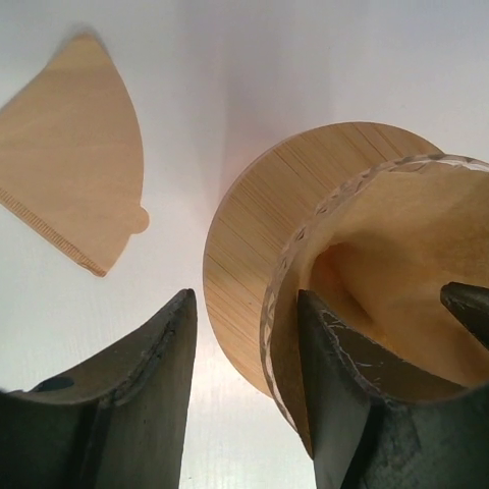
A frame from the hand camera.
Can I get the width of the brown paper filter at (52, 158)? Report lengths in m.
0.100 meters
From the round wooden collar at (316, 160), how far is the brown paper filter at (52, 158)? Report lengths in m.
0.195 meters
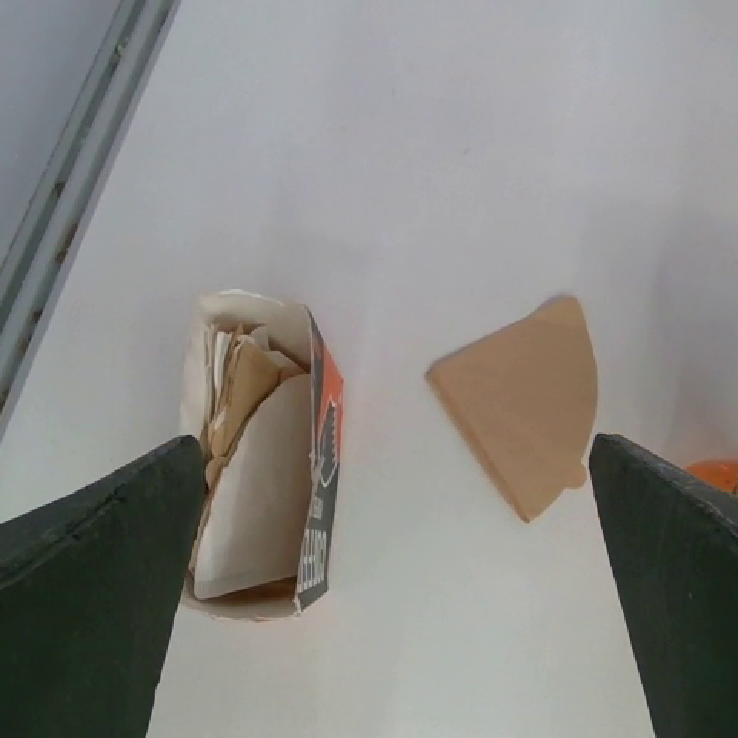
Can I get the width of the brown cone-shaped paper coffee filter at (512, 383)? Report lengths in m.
0.099 meters
